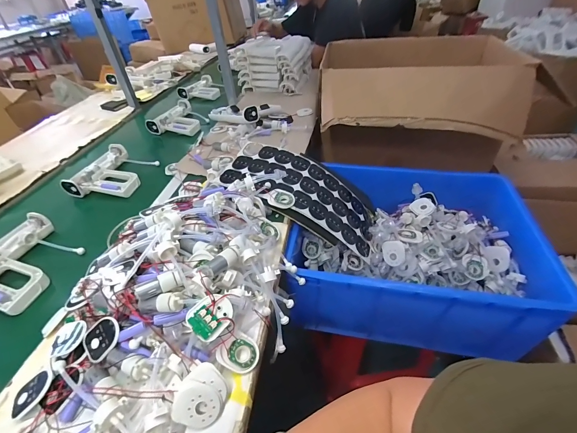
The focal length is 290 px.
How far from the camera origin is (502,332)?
56.8 cm

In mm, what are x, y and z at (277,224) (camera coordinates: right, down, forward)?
(-22, 17, 609)

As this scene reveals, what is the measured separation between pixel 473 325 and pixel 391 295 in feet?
0.572

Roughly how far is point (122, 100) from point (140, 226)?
1030 millimetres

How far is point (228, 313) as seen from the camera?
39.6 centimetres

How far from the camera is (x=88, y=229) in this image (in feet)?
2.312

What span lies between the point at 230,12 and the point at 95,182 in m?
1.777

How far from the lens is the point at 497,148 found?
955 millimetres

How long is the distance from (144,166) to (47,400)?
64.1cm

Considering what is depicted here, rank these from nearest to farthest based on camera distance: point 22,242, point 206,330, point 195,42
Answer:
point 206,330, point 22,242, point 195,42

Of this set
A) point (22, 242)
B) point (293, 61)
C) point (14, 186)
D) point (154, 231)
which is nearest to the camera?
point (154, 231)

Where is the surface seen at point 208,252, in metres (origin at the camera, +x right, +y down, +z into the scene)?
(-0.131, 0.058, 0.470)

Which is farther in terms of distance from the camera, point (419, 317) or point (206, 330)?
point (419, 317)

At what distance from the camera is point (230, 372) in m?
0.399

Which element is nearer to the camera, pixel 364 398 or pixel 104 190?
pixel 364 398

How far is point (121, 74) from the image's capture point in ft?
3.763

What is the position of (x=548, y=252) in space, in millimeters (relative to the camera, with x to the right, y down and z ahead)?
(514, 70, 566)

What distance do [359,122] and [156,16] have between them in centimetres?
200.9

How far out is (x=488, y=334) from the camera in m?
0.582

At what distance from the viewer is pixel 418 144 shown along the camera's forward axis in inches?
47.05

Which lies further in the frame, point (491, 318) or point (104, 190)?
point (104, 190)

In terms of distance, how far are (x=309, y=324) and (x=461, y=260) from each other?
1.255 feet

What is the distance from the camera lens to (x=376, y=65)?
1.358 m
